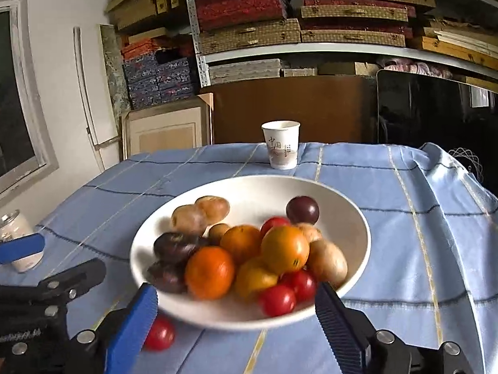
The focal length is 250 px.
Question: will need to grip the orange at pixel (211,266), how wide is it
[mm] Tell me briefly.
Answer: 43 millimetres, roughly.

Question: In this image, is the paper cup narrower than 31 millimetres? True or false?
Answer: false

Question: At what distance from the camera does the paper cup appear? [mm] Tell me briefly.
Answer: Somewhere near 439 millimetres.

Question: What's the camera's distance to the red tomato at pixel (275,300)? [mm] Tell me briefly.
Answer: It's roughly 177 millimetres from the lens.

